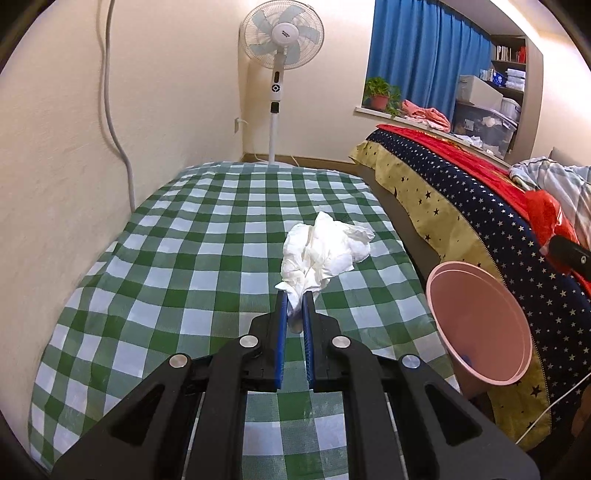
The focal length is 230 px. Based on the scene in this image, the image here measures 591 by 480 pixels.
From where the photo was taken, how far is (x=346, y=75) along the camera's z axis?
1.197 m

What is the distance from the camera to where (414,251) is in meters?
0.658

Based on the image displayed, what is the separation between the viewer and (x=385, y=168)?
84.6cm

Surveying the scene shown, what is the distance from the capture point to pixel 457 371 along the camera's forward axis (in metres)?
0.191

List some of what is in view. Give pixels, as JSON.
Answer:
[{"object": "white standing fan", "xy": [283, 41]}]

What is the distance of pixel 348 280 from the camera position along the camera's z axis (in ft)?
0.919

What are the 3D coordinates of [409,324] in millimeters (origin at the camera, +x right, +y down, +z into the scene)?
(129, 94, 224)

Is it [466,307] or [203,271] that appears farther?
[466,307]

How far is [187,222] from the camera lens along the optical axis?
340 millimetres

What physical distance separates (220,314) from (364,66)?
1.663m

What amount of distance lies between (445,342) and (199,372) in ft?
0.902

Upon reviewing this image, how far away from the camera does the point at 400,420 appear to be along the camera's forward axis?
0.049 metres

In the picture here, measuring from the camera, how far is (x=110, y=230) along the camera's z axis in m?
0.278

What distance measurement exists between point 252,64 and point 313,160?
0.823 m

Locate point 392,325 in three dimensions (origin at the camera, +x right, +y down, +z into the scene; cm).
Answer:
(10.7, 9.3, 22.5)

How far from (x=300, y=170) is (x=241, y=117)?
98.6 cm

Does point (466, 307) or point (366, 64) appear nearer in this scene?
point (466, 307)

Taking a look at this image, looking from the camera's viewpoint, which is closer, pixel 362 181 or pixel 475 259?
pixel 475 259
